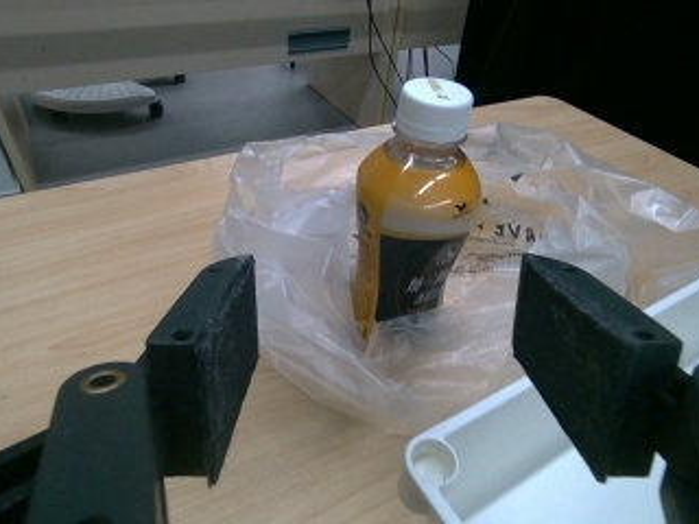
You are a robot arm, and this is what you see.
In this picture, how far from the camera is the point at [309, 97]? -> 78.7 in
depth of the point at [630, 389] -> 2.7 in
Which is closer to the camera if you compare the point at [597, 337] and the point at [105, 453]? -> The point at [105, 453]
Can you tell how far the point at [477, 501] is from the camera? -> 8.9 in
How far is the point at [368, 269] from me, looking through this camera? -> 9.2 in
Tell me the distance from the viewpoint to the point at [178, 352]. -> 2.6 in
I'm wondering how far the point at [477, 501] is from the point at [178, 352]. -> 8.1 in
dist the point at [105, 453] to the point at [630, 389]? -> 2.7 in
